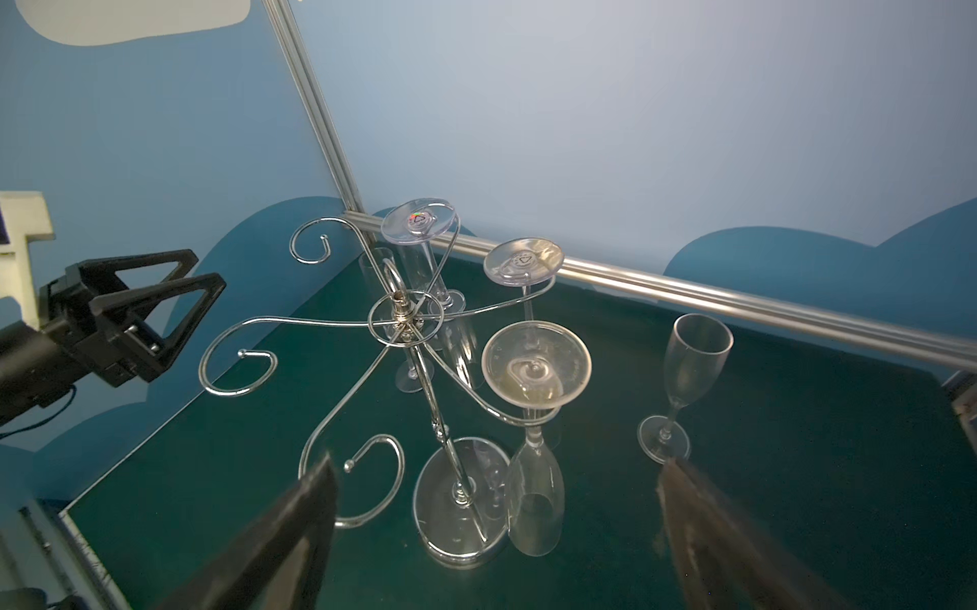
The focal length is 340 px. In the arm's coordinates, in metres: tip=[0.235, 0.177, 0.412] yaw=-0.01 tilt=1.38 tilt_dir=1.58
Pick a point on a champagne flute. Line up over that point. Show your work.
Champagne flute: pixel (697, 327)
Where the gripper would land: below the picture
Offset right in the picture ≈ 0.208 m
Offset up in the picture ≈ 0.219 m
Picture right, in the arm's axes = (cos(yaw), sin(yaw)) = (cos(-0.01), sin(-0.01)) = (1.000, -0.010)
Picture up, in the arm's axes = (-sin(yaw), cos(yaw)) = (0.010, 1.000)
Move = offset right * picture right + offset up * picture up = 0.208 * (1.000, -0.010) + 0.219 * (0.010, 1.000) = (0.210, 0.217) m
Target = tip + move = (0.235, 0.177) + (0.210, 0.217) = (0.445, 0.394) m
Length of the move = sqrt(0.210^2 + 0.217^2) = 0.302 m
Lined up before moving (within 0.02 m)? 0.302 >= 0.02, so no
